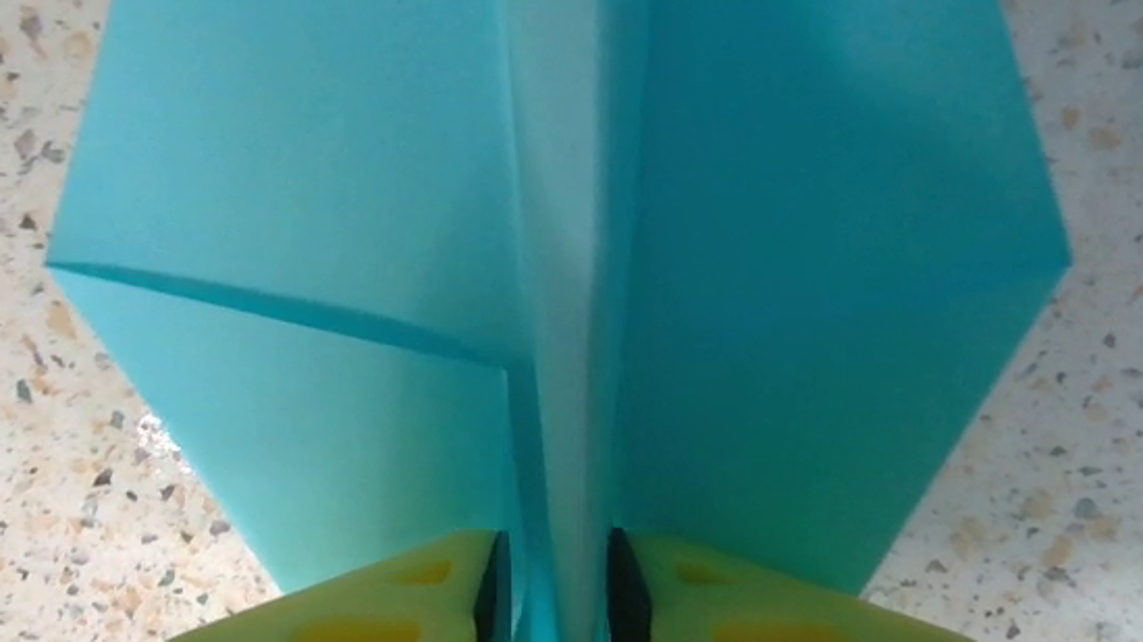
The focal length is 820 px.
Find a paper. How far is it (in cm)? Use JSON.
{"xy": [557, 169], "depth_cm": 8.9}
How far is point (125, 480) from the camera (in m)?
0.109
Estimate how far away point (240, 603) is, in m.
0.111
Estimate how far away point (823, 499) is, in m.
0.096
